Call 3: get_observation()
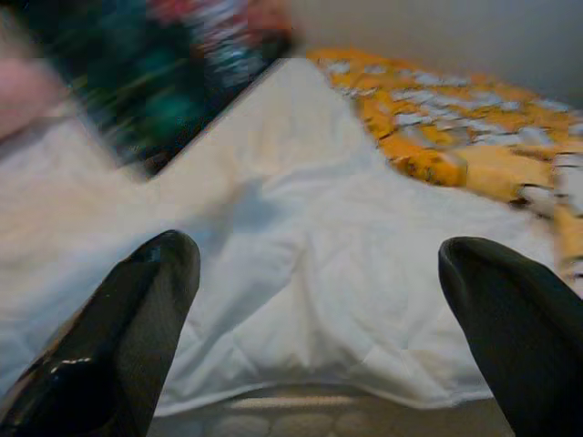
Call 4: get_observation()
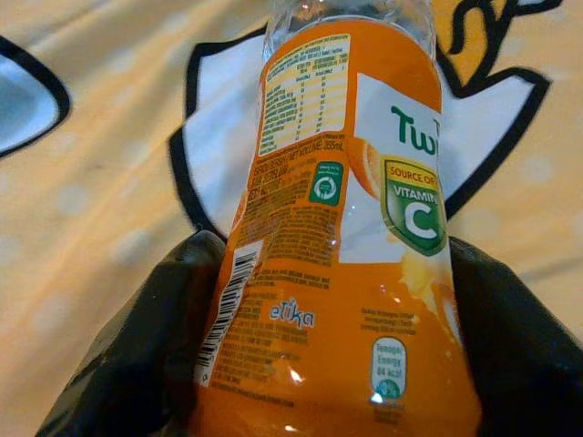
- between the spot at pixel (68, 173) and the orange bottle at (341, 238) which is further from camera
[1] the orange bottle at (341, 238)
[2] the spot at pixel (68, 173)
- 2
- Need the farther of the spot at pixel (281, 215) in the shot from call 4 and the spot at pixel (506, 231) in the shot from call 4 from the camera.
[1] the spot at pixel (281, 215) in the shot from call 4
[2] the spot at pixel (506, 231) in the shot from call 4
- 2
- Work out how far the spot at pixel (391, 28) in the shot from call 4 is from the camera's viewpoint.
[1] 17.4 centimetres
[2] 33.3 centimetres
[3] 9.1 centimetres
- 3
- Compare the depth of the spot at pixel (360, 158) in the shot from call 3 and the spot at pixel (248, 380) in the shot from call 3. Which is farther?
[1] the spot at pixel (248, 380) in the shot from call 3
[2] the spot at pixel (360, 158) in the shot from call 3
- 2
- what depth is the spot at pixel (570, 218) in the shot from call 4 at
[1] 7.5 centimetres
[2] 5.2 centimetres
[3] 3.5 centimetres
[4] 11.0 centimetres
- 4
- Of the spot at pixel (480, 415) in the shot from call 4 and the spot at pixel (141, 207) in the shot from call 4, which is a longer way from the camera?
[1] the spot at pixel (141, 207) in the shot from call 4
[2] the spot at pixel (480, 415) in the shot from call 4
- 1
